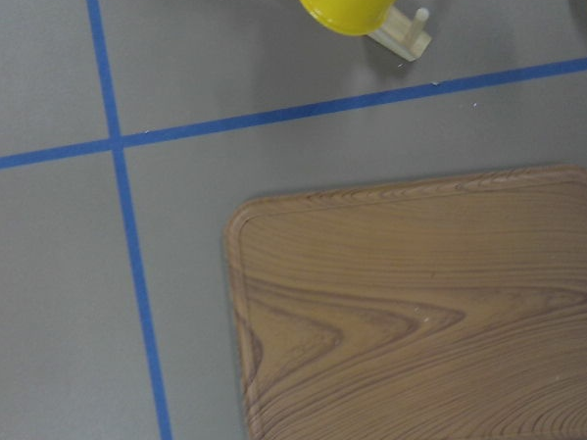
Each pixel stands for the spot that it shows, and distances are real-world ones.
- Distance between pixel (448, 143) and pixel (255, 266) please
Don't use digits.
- Seven inches.
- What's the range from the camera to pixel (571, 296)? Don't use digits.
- Fourteen inches.
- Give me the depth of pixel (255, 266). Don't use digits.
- Fourteen inches.
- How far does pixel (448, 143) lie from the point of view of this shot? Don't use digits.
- Fourteen inches.
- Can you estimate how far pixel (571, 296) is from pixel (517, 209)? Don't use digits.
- Three inches.
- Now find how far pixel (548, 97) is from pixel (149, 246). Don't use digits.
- Fourteen inches.
